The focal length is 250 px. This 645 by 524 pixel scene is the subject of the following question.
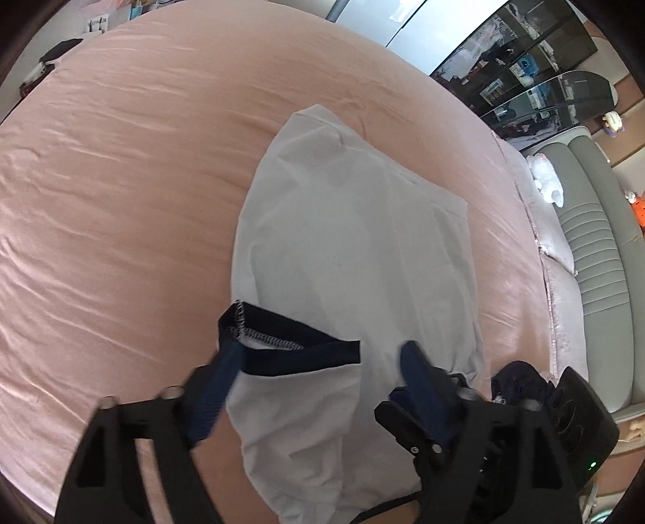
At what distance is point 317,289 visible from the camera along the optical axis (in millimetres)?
220

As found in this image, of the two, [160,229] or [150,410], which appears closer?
[150,410]

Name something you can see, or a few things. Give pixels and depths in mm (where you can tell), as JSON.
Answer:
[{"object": "pink bed", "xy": [120, 181], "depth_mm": 170}, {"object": "grey headboard", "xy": [596, 250]}, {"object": "navy cuff", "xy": [281, 343], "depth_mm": 174}, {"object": "white T-shirt", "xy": [355, 241], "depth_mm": 254}]

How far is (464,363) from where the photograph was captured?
0.904 feet

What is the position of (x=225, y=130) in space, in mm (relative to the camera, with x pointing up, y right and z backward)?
(167, -109, -237)

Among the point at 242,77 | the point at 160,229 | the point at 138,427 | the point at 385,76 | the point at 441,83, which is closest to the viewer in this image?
the point at 138,427

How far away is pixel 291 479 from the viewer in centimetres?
15.1

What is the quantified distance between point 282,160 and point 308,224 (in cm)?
8.2

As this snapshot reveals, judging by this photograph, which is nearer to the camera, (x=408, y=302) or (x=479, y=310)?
(x=408, y=302)

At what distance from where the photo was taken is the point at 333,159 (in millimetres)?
284

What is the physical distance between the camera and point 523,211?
0.669 metres

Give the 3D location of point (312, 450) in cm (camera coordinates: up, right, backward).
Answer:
(-14.6, -0.6, -16.6)

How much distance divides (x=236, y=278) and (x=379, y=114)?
0.406 m

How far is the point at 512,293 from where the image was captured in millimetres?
414

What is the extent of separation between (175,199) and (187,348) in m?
0.133

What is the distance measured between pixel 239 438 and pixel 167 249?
0.165 metres

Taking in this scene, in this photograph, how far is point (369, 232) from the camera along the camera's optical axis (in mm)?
266

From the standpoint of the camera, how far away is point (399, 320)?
9.72 inches
